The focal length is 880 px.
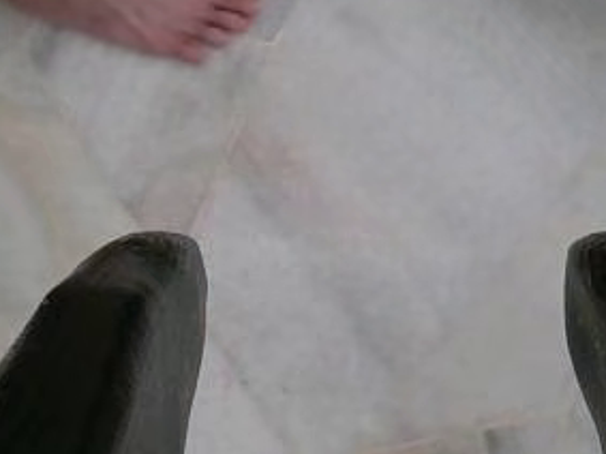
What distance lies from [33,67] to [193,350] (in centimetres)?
74.2

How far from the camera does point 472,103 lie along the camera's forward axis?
732 mm

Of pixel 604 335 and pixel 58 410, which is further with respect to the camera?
pixel 604 335

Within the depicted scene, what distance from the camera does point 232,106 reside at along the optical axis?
0.755 m

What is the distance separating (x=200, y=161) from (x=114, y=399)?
689 millimetres

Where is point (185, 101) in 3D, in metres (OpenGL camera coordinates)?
(-0.103, 0.109, -0.761)

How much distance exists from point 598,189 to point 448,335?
17.2 cm

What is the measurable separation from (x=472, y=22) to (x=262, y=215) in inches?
9.73

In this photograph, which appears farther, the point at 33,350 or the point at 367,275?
the point at 367,275

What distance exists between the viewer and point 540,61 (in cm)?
73.4

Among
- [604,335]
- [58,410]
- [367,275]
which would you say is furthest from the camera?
[367,275]

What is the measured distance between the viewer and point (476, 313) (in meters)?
0.692

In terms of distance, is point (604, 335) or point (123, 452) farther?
point (604, 335)

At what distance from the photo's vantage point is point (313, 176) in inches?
28.87

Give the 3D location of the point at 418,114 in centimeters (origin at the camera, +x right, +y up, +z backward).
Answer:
(9.8, 9.5, -73.5)

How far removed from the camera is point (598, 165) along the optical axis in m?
0.709

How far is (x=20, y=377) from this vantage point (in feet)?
0.225

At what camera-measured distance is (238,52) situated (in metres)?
0.766

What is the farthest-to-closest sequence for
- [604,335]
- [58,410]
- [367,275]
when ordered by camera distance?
[367,275] → [604,335] → [58,410]

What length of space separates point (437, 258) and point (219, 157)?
8.01 inches

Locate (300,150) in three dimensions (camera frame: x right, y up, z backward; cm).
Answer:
(-0.2, 6.4, -73.9)

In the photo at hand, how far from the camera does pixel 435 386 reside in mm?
683
